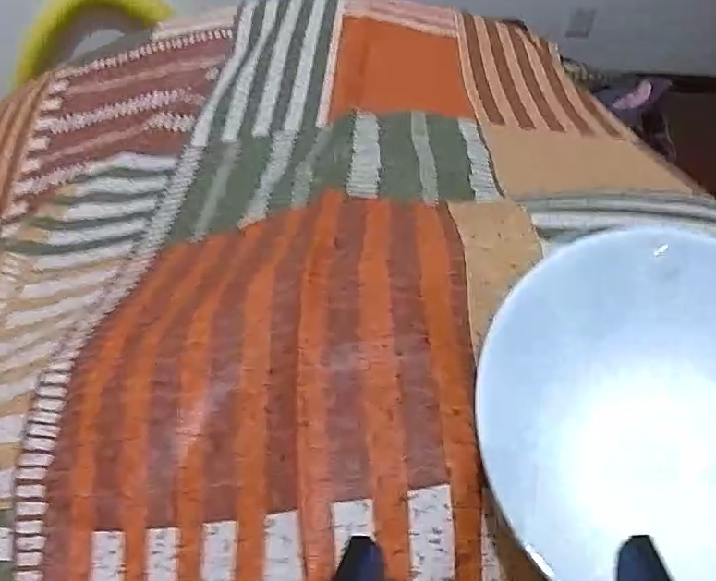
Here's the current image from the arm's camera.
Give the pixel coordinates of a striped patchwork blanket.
(226, 381)
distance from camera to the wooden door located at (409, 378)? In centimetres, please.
Wooden door not found
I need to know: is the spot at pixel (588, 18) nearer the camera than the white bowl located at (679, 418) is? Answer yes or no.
No
